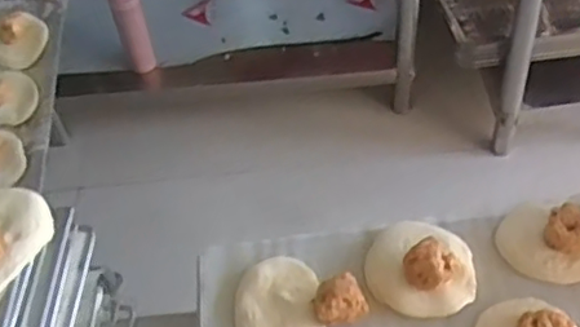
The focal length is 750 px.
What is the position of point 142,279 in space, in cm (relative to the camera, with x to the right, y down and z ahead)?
(-32.6, 25.9, 170.3)

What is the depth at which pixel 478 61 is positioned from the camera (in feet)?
5.256

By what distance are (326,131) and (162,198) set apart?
420 millimetres

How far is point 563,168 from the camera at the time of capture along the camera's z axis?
164.0 cm

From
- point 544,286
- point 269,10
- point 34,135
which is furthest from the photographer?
point 269,10

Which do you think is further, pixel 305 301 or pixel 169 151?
pixel 169 151

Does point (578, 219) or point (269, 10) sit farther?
point (269, 10)

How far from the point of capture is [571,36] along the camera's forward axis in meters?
1.611

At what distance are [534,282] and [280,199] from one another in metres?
1.206

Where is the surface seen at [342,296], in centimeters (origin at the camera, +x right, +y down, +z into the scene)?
(4.3, 10.8, 60.9)

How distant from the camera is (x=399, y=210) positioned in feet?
5.959

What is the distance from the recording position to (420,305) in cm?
61.4

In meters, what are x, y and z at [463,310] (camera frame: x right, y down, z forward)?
(0.145, 0.124, 0.623)

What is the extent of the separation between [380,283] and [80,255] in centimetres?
25.6

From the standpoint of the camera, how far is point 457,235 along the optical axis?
67.2 cm

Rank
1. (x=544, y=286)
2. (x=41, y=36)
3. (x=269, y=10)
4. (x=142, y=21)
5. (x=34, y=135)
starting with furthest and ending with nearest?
(x=269, y=10) → (x=142, y=21) → (x=41, y=36) → (x=34, y=135) → (x=544, y=286)

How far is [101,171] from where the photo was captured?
1864 mm

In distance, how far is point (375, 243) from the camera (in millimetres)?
655

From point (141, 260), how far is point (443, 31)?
2.813 feet

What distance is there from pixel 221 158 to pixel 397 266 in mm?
1199

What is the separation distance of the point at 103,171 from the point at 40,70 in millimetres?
785

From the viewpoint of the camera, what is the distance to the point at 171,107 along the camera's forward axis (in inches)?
74.94
